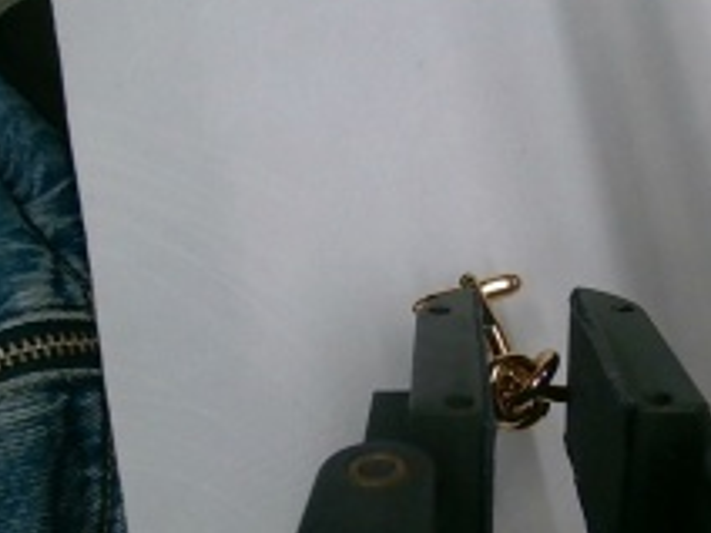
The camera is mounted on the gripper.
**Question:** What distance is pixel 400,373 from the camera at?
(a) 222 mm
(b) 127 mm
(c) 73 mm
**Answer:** (b)

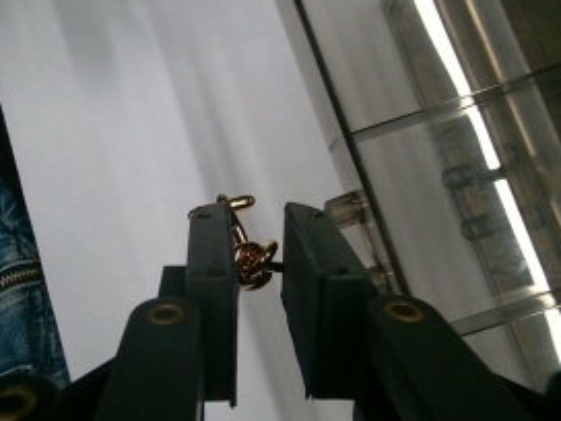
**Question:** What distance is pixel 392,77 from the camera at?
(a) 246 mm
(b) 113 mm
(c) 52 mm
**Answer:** (a)

